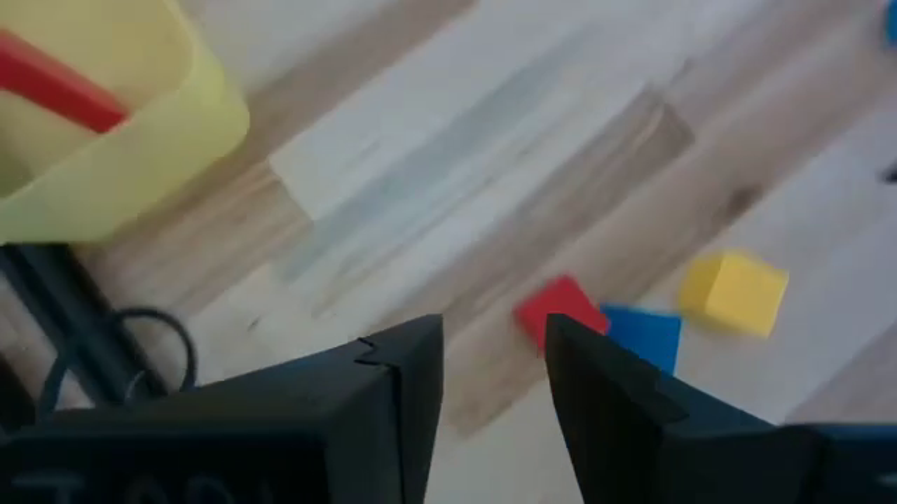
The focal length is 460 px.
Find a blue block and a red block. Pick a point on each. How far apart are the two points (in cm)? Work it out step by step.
Blue block: at (646, 331), depth ~ 21.1 cm
Red block: at (562, 298), depth ~ 21.0 cm
Gap across the image ~ 4.3 cm
Depth gap = 21.1 - 21.0 = 0.1 cm
Straight-line distance = sqrt(gap across the image**2 + depth gap**2) = sqrt(4.3**2 + 0.1**2) = 4.3 cm
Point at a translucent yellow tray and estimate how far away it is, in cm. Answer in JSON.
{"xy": [86, 179], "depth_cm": 17.9}
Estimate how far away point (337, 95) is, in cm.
23.8
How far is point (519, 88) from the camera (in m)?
0.239
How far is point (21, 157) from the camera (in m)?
0.228
